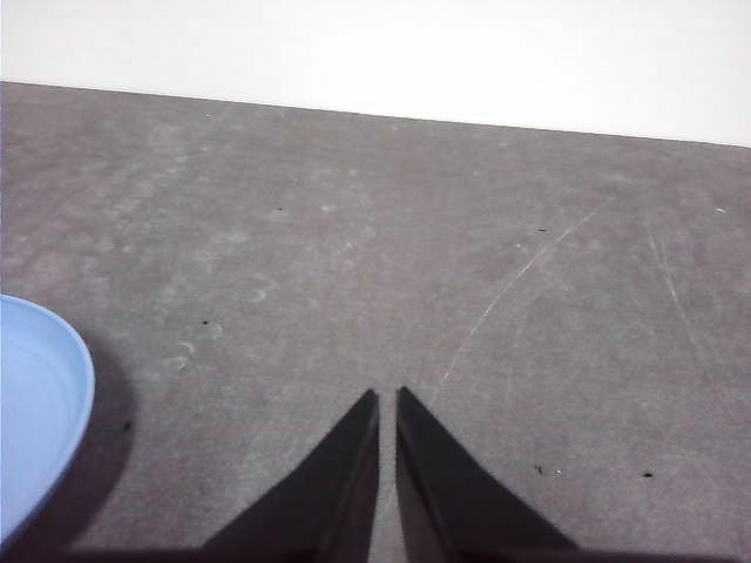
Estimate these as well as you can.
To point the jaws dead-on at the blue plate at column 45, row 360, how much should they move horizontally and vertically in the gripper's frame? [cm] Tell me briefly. Move 17.2 cm to the left and 6.3 cm down.
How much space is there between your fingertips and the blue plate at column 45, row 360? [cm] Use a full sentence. Right now, the blue plate at column 45, row 360 is 22.6 cm from the gripper tips.
